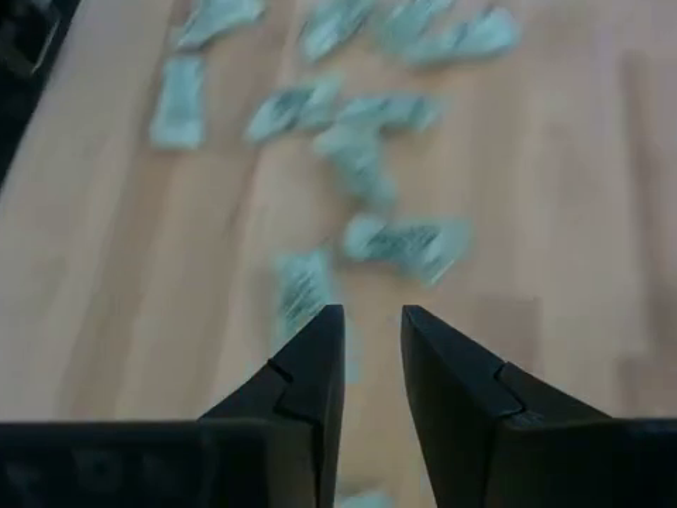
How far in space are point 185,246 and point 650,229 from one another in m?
0.21

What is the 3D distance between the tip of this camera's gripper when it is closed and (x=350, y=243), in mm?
95

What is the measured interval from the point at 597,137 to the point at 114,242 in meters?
0.24

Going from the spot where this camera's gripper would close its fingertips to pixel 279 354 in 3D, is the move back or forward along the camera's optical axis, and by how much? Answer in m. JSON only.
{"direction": "back", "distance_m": 0.030}

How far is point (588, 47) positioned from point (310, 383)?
0.25 meters

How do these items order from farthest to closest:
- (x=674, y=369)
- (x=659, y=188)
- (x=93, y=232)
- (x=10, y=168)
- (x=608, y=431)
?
(x=10, y=168)
(x=93, y=232)
(x=659, y=188)
(x=674, y=369)
(x=608, y=431)

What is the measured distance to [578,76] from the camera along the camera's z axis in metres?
0.23

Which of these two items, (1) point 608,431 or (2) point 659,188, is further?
(2) point 659,188

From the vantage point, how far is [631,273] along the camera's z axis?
7.55 inches

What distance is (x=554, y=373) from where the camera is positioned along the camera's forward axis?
18.0 centimetres

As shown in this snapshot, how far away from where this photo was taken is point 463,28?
24.3cm

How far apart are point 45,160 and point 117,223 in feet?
0.21

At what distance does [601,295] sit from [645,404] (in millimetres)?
44

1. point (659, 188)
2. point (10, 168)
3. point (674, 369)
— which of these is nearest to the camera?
point (674, 369)

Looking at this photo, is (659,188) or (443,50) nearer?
(659,188)

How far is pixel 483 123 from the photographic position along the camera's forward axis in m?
0.23

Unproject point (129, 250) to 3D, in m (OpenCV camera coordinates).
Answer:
(-0.101, -0.002, 0.221)

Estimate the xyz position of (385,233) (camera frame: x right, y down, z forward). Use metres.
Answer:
(0.020, -0.009, 0.199)

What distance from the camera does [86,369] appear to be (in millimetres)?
201

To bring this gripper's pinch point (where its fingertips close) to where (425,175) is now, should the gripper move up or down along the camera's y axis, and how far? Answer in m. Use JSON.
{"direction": "up", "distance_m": 0.055}

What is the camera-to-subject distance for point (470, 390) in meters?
0.07

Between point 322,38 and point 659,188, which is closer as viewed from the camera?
point 659,188

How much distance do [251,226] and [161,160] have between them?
6.5 cm

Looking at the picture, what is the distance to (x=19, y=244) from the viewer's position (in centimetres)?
22.9

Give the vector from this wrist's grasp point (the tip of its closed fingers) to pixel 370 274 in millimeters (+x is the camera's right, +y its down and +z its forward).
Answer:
(3, -9, 94)

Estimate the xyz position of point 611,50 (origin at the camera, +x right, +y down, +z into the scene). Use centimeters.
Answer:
(14.0, -10.4, 23.3)

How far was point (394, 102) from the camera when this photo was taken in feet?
0.73
